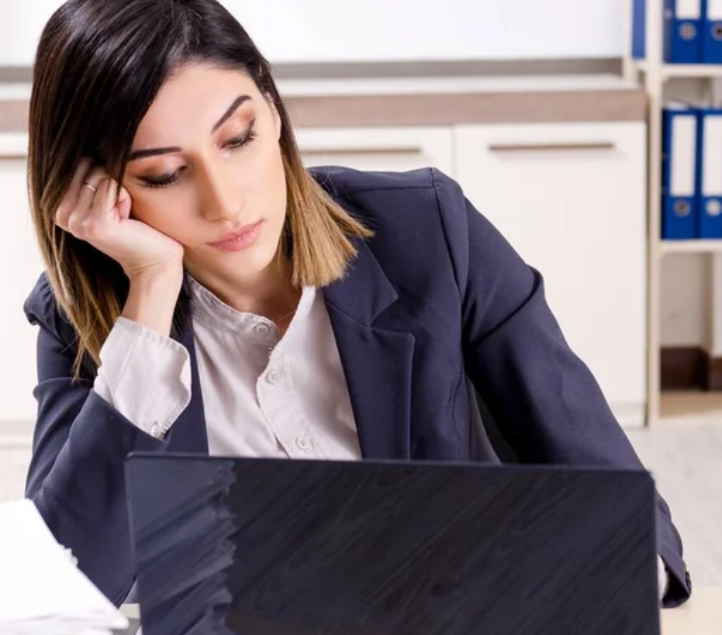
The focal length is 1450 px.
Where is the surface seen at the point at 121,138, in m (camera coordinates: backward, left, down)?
(-1.34, 0.22, -0.17)

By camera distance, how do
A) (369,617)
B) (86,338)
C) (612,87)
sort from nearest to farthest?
(369,617) < (86,338) < (612,87)

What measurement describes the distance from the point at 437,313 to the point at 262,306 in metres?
0.20

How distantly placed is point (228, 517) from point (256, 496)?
0.08 ft

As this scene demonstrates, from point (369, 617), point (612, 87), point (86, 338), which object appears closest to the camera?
point (369, 617)

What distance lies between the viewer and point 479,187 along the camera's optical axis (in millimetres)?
3648

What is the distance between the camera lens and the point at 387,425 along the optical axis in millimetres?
1507

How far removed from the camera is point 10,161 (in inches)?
143

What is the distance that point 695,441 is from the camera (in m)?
3.67

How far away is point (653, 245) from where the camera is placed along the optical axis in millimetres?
3700

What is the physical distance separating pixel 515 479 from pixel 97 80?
68 cm

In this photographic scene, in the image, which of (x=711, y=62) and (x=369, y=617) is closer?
(x=369, y=617)

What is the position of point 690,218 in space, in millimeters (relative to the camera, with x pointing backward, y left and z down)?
(-3701, -843, -252)

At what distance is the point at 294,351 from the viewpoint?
1548 mm

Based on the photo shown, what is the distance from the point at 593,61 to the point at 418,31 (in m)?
0.50

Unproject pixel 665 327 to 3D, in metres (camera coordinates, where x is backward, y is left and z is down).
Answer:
(-4.12, -0.86, 0.03)

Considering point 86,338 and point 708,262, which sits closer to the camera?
point 86,338

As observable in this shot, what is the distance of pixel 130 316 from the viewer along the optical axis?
4.84ft

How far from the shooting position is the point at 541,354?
1.47 m

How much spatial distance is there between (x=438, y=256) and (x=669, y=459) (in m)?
2.15

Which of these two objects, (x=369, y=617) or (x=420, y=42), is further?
(x=420, y=42)

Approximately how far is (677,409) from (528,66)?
3.36 feet

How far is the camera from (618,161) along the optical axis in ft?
12.0
